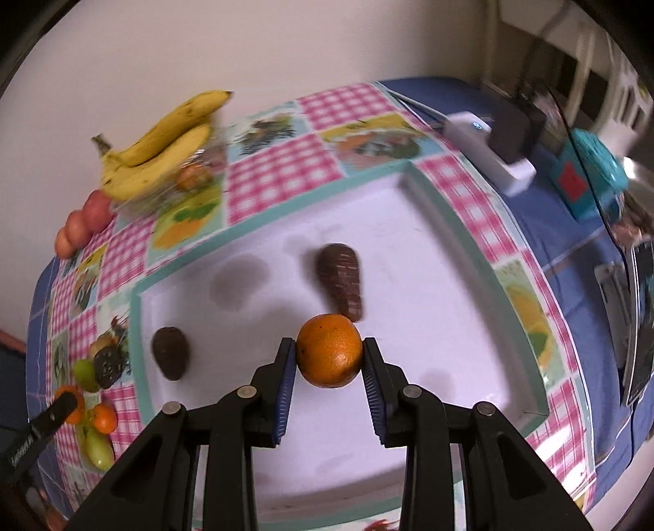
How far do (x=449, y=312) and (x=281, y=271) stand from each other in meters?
0.137

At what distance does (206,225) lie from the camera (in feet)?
0.807

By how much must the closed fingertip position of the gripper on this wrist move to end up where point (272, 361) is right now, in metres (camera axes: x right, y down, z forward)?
(-0.041, 0.024, 0.049)

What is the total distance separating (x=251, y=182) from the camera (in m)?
0.260

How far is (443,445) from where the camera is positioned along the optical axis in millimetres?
49

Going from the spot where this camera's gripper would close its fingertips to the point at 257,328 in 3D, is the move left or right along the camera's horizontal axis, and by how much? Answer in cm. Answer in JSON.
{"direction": "left", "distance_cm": 5.5}

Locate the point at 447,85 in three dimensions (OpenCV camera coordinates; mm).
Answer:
(222, -355, 311)

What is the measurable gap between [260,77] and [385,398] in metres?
0.439

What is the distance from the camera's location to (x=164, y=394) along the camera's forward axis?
182 millimetres

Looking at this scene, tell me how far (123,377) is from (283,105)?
450mm

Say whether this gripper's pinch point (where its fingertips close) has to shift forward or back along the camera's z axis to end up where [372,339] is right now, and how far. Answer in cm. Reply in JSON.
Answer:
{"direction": "back", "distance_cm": 1.8}

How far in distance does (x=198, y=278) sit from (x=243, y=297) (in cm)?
5.8

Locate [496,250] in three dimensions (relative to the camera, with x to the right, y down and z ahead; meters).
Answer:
(0.148, -0.026, 0.181)

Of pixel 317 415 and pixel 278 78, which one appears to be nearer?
pixel 317 415

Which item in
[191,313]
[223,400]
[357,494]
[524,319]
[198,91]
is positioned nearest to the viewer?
[223,400]

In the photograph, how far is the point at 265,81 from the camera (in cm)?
30.0

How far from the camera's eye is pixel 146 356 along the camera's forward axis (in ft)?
0.616

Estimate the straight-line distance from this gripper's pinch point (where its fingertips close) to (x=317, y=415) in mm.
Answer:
65

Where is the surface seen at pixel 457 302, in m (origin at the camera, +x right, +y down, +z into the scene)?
(0.099, 0.016, 0.169)

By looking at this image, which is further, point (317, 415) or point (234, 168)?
point (234, 168)

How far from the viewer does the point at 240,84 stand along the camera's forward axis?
0.958ft

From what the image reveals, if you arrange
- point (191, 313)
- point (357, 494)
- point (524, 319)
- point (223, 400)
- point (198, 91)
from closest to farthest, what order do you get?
point (223, 400) < point (357, 494) < point (524, 319) < point (191, 313) < point (198, 91)

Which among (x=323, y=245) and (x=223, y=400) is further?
(x=323, y=245)

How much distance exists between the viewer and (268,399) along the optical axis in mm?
73

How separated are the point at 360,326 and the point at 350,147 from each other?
0.653ft

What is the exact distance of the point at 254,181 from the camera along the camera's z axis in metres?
0.260

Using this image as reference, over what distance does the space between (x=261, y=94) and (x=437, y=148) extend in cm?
29.4
